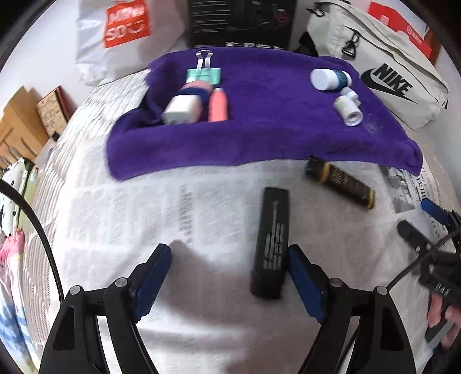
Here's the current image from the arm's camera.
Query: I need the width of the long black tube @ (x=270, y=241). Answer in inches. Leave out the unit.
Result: 0.8
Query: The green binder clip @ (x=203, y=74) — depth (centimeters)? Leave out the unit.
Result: 18.8
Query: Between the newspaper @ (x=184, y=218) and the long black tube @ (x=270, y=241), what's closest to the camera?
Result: long black tube
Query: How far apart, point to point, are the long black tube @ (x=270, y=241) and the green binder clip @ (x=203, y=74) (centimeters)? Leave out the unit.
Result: 21.6
